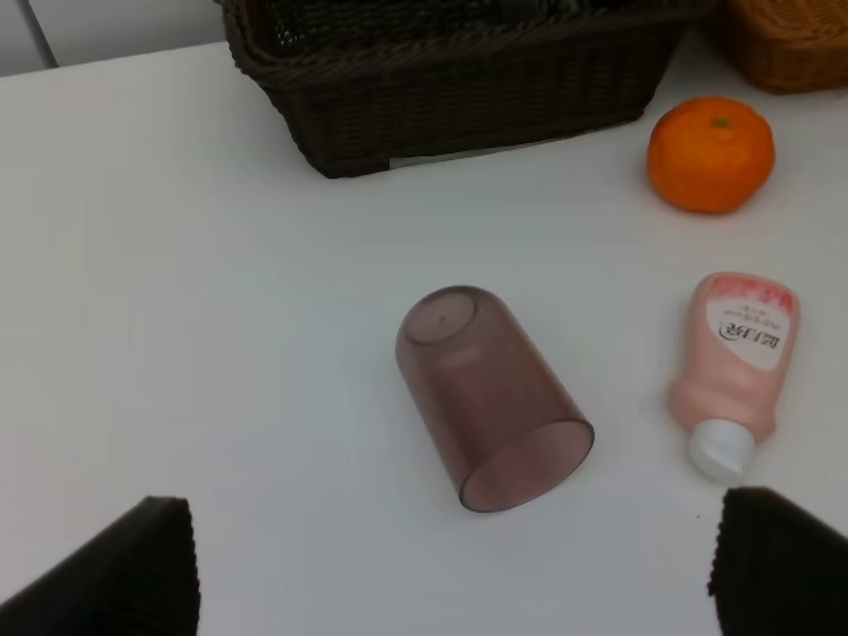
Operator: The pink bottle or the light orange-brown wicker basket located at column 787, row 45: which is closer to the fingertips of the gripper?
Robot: pink bottle
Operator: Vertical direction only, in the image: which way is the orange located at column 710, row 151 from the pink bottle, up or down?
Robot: up
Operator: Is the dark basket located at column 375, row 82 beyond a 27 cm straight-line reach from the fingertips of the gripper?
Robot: Yes
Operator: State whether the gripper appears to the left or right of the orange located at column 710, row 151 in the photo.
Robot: left
